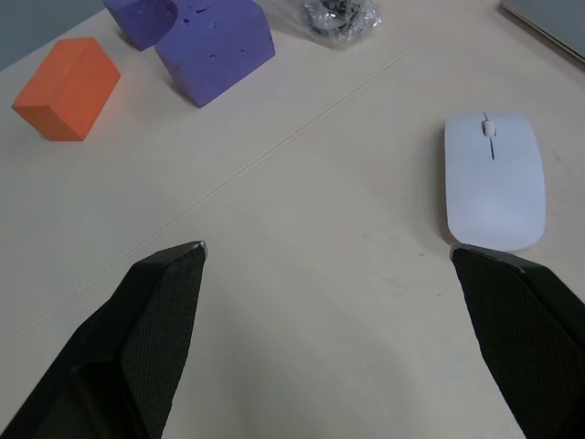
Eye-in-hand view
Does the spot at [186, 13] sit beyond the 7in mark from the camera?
yes
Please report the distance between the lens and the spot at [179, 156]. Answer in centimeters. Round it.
34
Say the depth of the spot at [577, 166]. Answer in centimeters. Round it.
24
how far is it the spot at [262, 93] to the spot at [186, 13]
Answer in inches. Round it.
4
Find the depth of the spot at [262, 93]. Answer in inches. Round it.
14
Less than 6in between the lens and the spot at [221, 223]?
no
